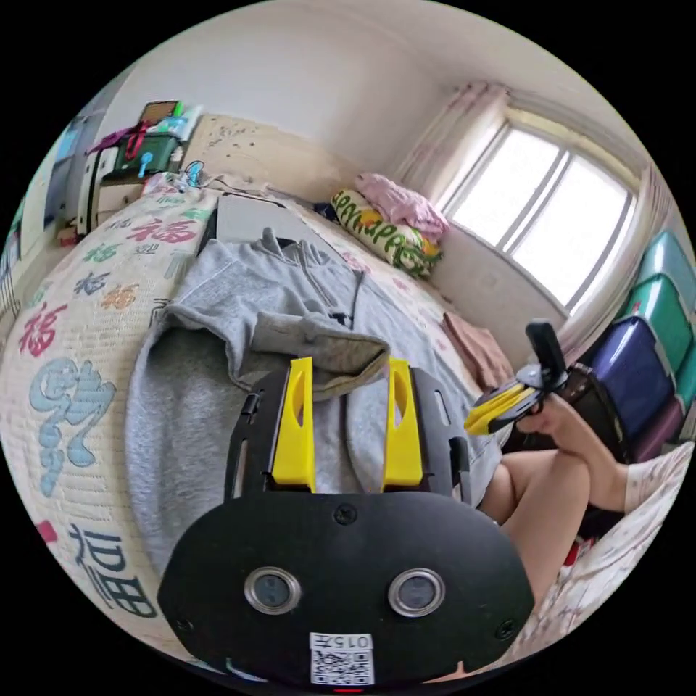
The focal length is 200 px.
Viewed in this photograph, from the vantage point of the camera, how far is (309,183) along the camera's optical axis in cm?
148.7

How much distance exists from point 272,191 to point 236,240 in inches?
58.65

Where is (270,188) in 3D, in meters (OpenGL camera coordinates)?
(-0.719, 1.442, -1.316)

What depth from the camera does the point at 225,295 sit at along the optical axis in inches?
11.01

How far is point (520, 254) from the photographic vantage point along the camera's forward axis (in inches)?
45.97

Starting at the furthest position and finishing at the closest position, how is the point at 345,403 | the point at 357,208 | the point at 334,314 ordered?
the point at 357,208 > the point at 334,314 > the point at 345,403

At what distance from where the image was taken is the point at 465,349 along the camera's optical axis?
67.8 centimetres

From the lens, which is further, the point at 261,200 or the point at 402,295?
the point at 261,200

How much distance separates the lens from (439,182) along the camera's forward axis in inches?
50.83

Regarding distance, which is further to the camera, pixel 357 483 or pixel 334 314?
pixel 334 314

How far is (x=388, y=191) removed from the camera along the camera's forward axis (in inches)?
45.19

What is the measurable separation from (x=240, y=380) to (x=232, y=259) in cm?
28.5

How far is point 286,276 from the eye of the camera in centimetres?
40.7

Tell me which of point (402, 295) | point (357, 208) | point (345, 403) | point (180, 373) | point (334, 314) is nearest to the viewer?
point (180, 373)

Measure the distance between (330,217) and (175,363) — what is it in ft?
5.933

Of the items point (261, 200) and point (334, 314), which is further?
point (261, 200)

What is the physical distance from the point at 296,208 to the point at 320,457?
164.0 centimetres

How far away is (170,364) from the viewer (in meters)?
0.175

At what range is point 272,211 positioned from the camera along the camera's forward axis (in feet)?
2.816

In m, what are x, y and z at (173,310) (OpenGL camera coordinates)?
(-0.205, 0.052, -0.175)

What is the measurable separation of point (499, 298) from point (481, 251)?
38.8cm

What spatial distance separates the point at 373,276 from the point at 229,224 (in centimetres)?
57.0

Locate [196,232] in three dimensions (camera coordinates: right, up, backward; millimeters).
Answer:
(-440, 346, -403)
